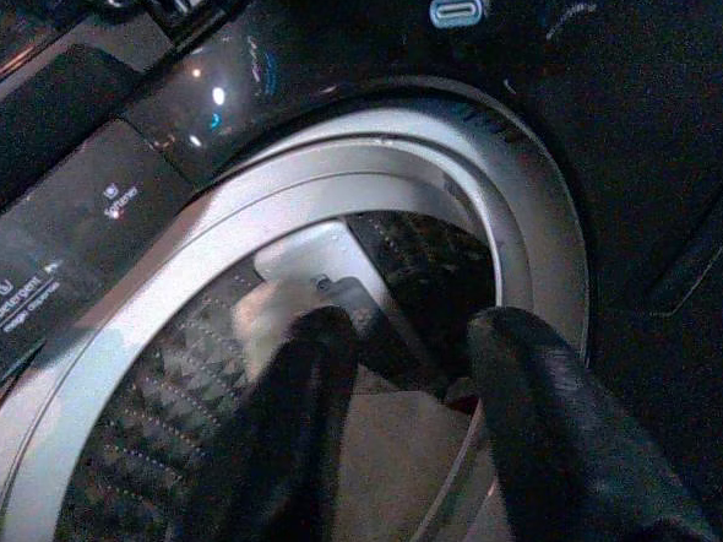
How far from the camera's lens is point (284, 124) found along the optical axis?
387mm

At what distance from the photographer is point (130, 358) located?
45.9 cm

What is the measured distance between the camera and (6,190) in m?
0.31

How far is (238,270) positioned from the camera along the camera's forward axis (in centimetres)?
53.3

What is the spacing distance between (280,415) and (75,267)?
343 millimetres

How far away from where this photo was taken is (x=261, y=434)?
0.212 ft

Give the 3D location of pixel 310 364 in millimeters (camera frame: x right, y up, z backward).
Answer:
(-8, -14, -76)

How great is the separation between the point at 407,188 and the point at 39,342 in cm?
29.8

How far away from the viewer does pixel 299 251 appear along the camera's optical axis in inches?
21.67

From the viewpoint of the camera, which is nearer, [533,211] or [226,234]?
[533,211]

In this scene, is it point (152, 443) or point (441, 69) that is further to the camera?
point (152, 443)

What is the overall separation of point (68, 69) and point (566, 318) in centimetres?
31.7

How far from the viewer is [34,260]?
332mm

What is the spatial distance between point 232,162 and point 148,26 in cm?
11.5

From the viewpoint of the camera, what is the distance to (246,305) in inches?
22.37

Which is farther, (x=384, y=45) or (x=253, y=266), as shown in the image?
(x=253, y=266)

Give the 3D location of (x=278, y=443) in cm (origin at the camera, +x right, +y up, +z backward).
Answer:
(-1.0, -2.2, -6.3)
